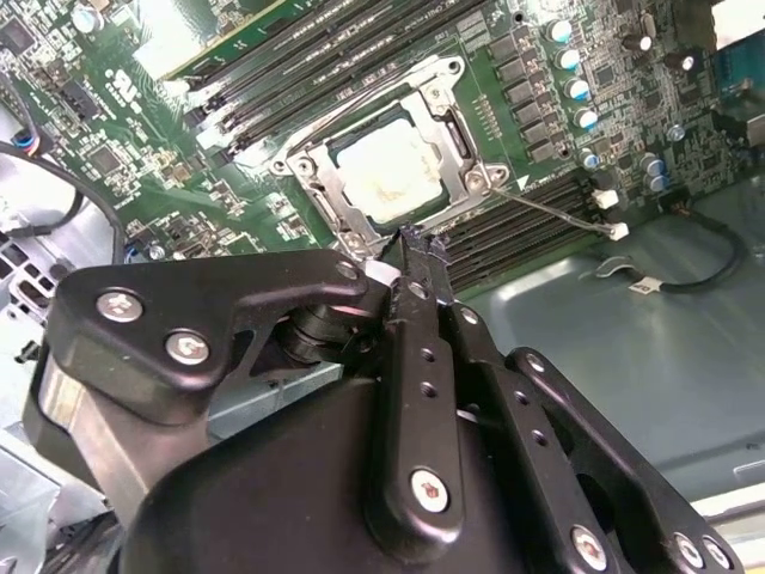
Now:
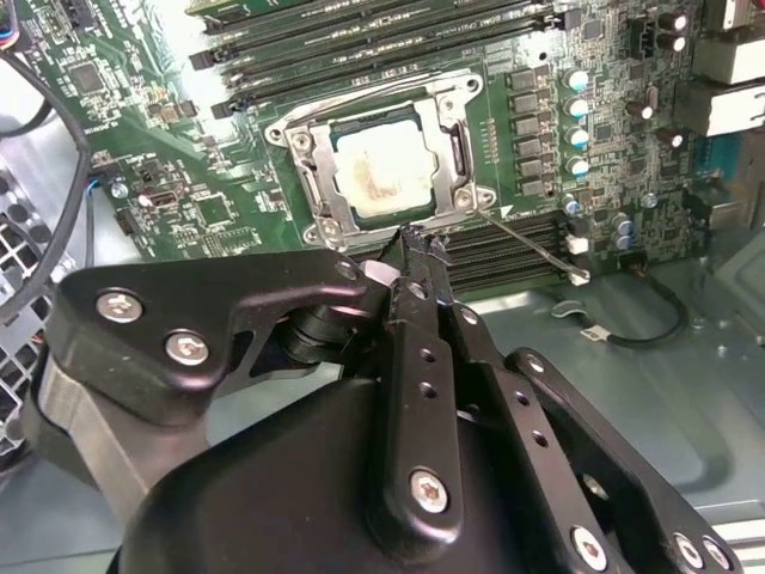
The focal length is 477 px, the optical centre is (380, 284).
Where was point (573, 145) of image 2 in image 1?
[574, 98]
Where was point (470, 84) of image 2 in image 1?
[452, 67]
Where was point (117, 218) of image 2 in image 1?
hidden
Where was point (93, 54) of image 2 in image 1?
[105, 137]
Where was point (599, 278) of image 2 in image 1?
[641, 226]
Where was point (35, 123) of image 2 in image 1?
[74, 211]
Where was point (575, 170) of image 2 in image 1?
[584, 123]
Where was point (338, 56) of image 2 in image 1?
[317, 77]
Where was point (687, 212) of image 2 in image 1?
[723, 134]
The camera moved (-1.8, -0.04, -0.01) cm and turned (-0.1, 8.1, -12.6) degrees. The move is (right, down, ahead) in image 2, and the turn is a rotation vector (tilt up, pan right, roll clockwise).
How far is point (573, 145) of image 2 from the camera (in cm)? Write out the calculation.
Same point in image 1: (574, 98)
Lens distortion: small
Without the rotation = (574, 98) rotated by (0.1, -8.1, 12.6) degrees = (533, 144)
Disparity in x = 533 - 573 = -40 px
Pixels from centre = 533 - 380 = 153 px
Depth = (focal length * move right - pixels from centre * move ahead) / disparity = (477 * (-1.8) - 153 * (-0.01)) / (-40) = (-858.6 - (-1.53)) / (-40) = -857.07 / (-40) = 21.4 cm
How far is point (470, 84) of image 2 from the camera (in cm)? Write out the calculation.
Same point in image 1: (452, 67)
Lens distortion: small
Without the rotation = (452, 67) rotated by (0.1, -8.1, 12.6) degrees = (429, 83)
Disparity in x = 429 - 470 = -41 px
Pixels from centre = 429 - 380 = 49 px
Depth = (focal length * move right - pixels from centre * move ahead) / disparity = (477 * (-1.8) - 49 * (-0.01)) / (-41) = (-858.6 - (-0.49)) / (-41) = -858.11 / (-41) = 20.9 cm
